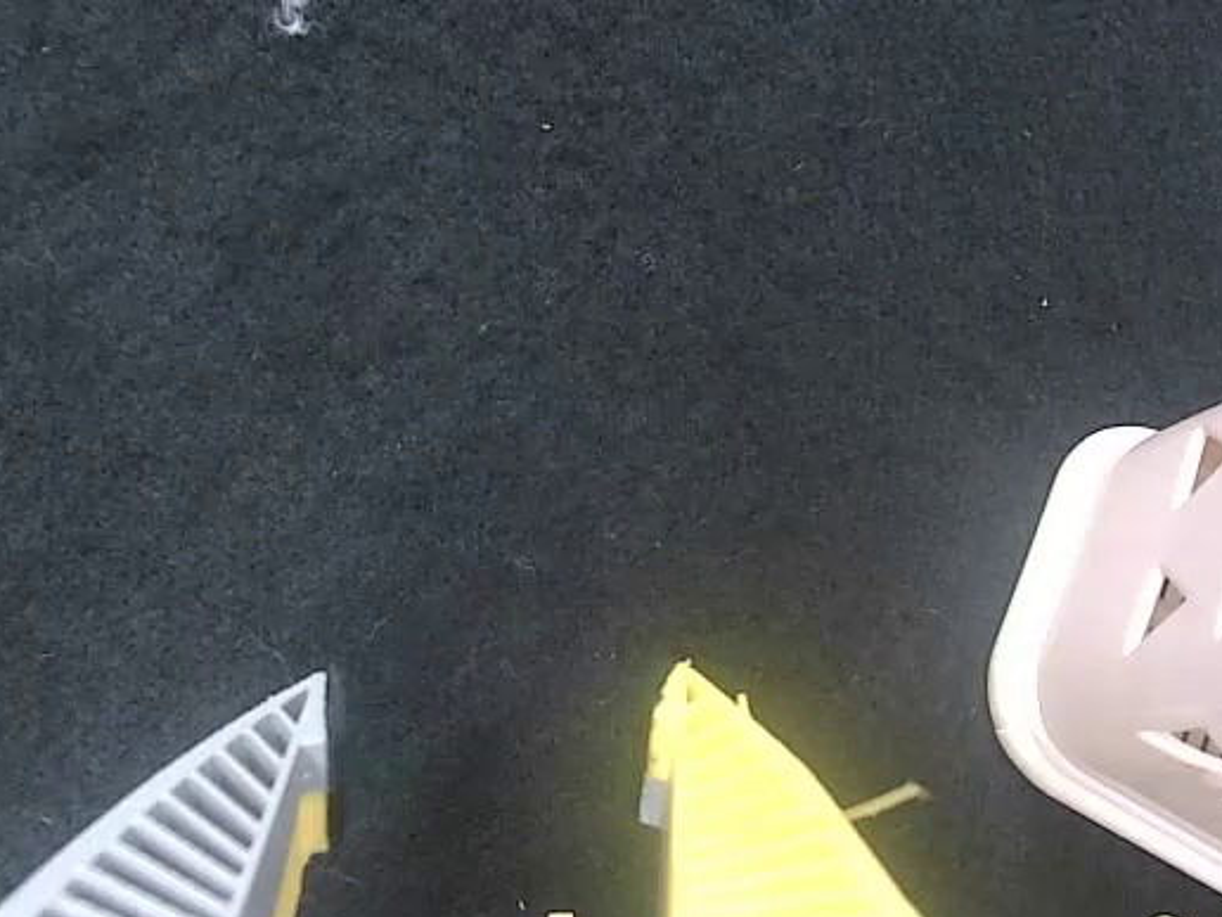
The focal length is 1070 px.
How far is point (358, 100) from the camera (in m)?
0.196
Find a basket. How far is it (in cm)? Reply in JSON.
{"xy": [1142, 688], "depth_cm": 16.1}
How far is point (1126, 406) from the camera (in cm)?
20.7
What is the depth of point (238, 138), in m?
0.189
